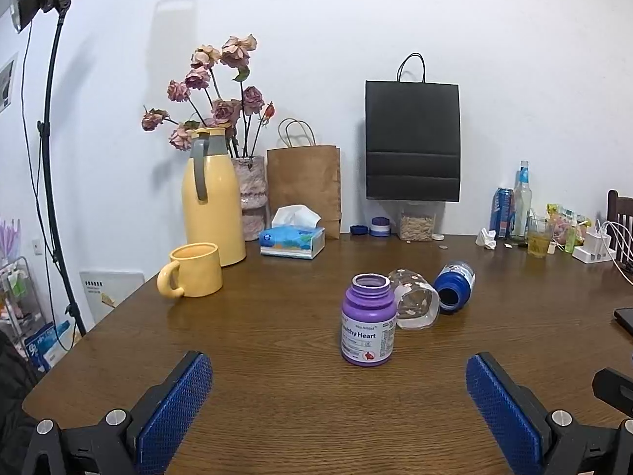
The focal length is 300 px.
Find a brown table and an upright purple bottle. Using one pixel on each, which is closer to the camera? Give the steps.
Brown table: pixel (292, 410), depth ≈ 27.5 cm
Upright purple bottle: pixel (368, 319), depth ≈ 31.6 cm
Comparison: 27.5 < 31.6
Answer: brown table
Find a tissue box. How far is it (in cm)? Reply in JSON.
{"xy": [293, 239], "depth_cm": 67.5}
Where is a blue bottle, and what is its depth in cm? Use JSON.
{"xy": [455, 286], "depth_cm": 43.2}
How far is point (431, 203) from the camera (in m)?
0.800
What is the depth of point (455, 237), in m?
0.883
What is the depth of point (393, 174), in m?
0.747
